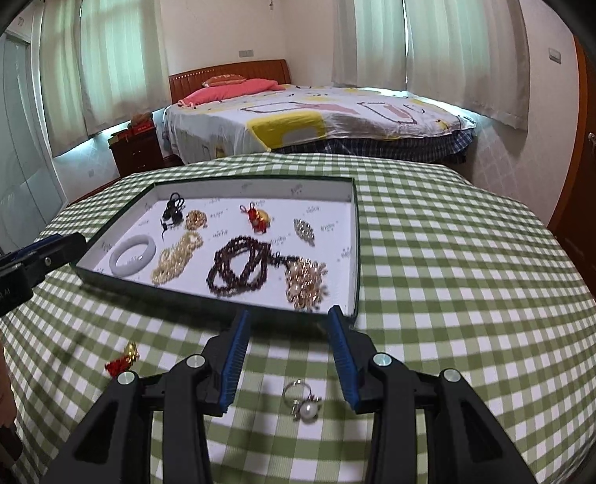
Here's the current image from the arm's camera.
<question>Tell me the distance from the viewpoint to the surface at <402, 168>.</question>
<answer>48.0 centimetres.</answer>
<question>Quick one: depth of the surface at <84, 302>?</question>
<answer>19.6 centimetres.</answer>
<question>Depth of the surface at <219, 378> from the viewer?</question>
<answer>6.9 centimetres.</answer>
<question>The surface at <400, 283> from the surface at <84, 302>, distance?</question>
<answer>35.2 centimetres.</answer>
<question>How much distance separates the camera from the surface at <210, 60>?</question>
<answer>191.9 centimetres.</answer>
